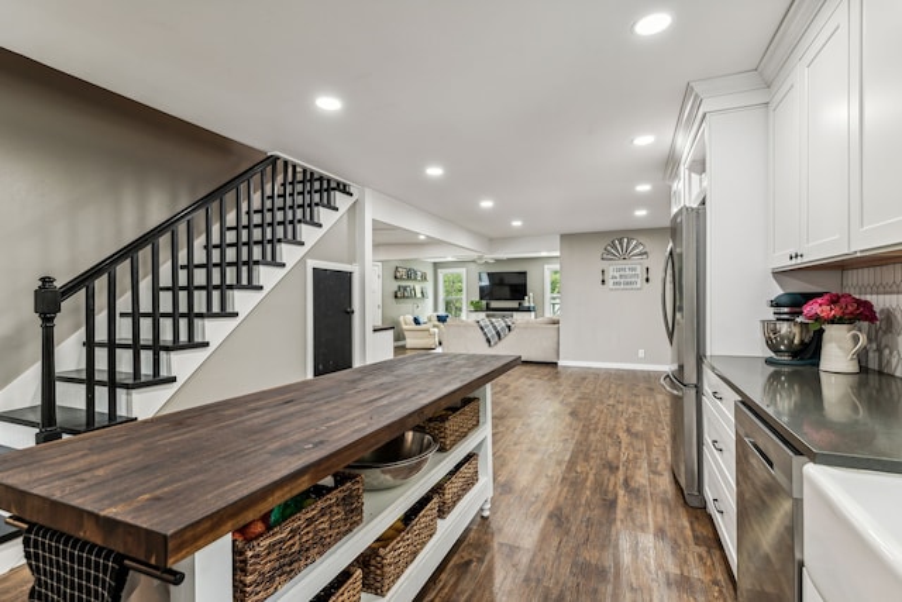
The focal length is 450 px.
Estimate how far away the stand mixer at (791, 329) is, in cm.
209.4
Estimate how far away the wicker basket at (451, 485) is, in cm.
214.3
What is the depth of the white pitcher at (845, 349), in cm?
188.4
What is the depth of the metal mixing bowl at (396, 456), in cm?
161.1
